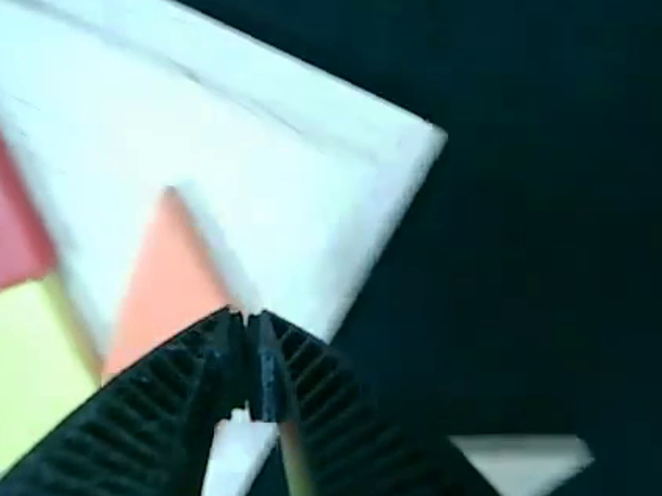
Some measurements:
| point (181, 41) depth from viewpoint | 5.4 inches |
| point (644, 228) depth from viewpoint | 6.1 inches |
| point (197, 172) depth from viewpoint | 5.8 inches |
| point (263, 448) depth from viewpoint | 6.5 inches |
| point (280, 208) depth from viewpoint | 5.9 inches |
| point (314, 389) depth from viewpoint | 4.2 inches |
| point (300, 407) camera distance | 4.1 inches |
